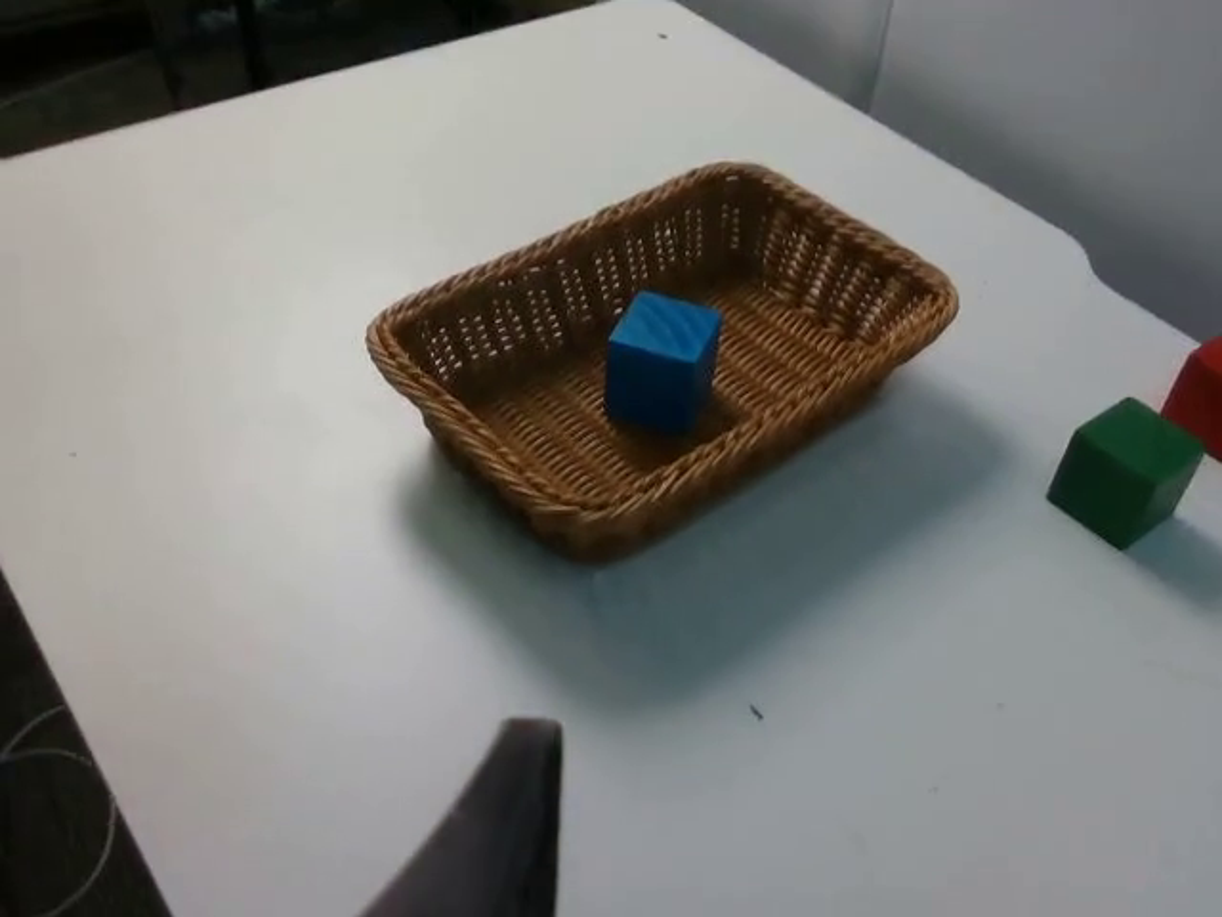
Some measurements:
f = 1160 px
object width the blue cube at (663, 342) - 5.8 cm.
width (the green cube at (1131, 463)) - 6.8 cm.
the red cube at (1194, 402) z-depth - 66.9 cm.
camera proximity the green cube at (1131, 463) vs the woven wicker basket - The green cube.
